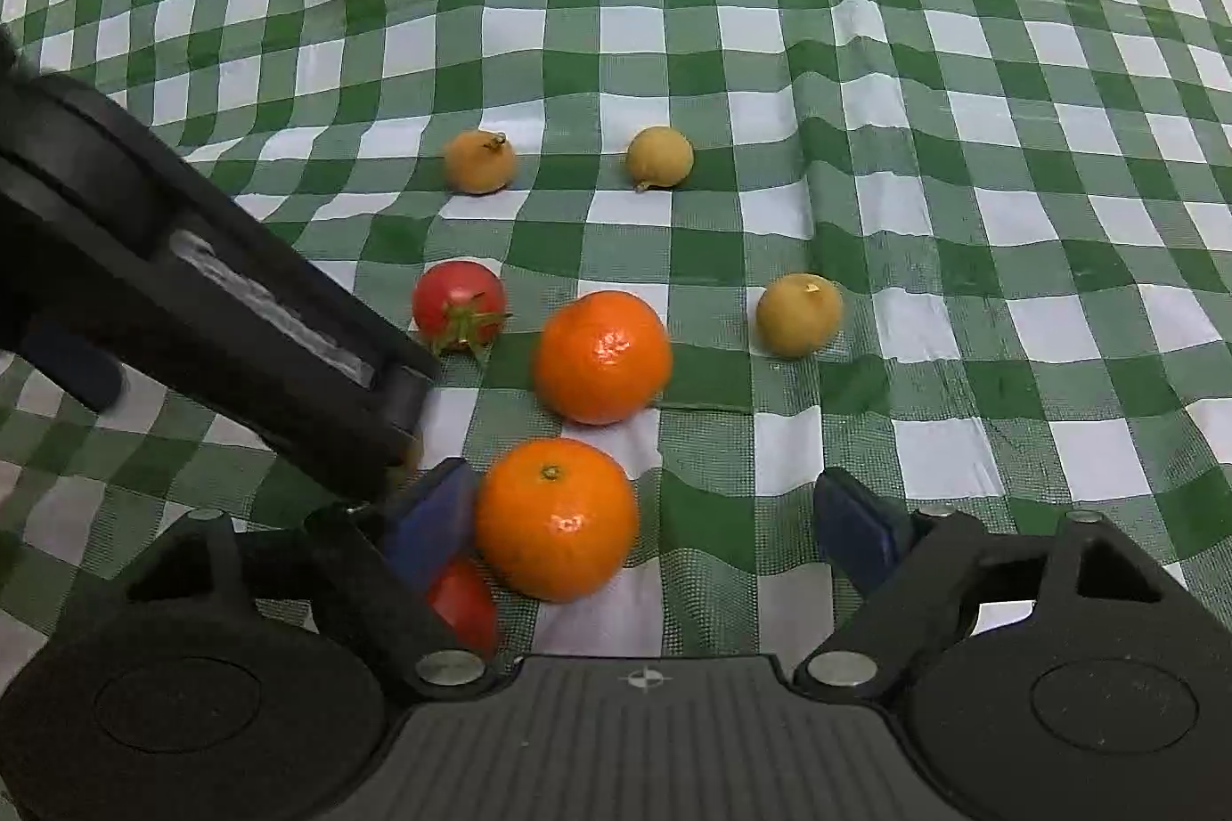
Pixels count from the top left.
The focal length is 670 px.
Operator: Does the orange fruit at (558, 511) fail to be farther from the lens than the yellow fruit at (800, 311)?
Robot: Yes
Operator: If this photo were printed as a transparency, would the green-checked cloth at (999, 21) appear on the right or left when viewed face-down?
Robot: Left
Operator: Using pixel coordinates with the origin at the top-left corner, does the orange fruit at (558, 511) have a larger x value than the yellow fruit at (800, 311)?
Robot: No
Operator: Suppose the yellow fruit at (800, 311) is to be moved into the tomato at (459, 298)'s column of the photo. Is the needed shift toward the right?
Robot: No
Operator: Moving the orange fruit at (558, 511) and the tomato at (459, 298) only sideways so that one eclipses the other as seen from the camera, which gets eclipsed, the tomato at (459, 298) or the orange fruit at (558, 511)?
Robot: The tomato
